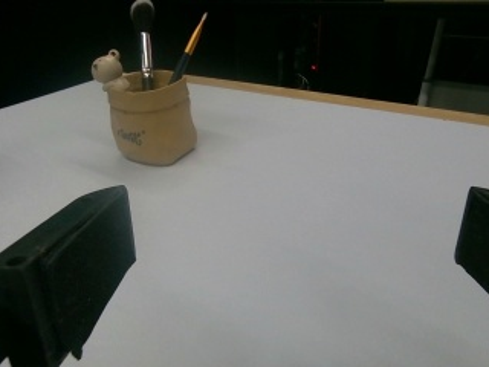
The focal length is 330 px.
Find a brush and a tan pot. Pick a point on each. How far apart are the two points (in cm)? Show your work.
Brush: at (144, 19), depth ~ 31.8 cm
Tan pot: at (153, 127), depth ~ 31.0 cm
Offset in the image plane ~ 10.7 cm
Depth offset = 31.8 - 31.0 = 0.8 cm
Straight-line distance = sqrt(offset in the image plane**2 + depth offset**2) = sqrt(10.7**2 + 0.8**2) = 10.7 cm
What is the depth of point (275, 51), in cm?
163.9
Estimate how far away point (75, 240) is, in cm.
6.5
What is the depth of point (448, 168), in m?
0.301
